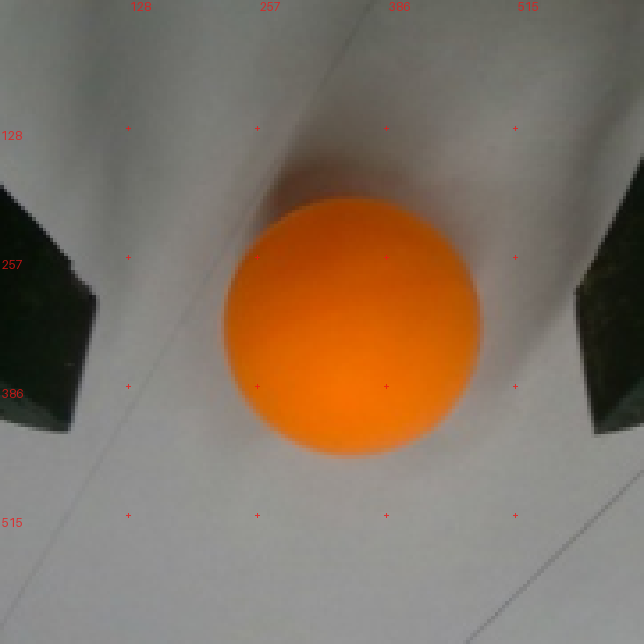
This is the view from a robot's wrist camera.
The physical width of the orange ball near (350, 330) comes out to 37 mm.
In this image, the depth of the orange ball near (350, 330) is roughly 81 mm.
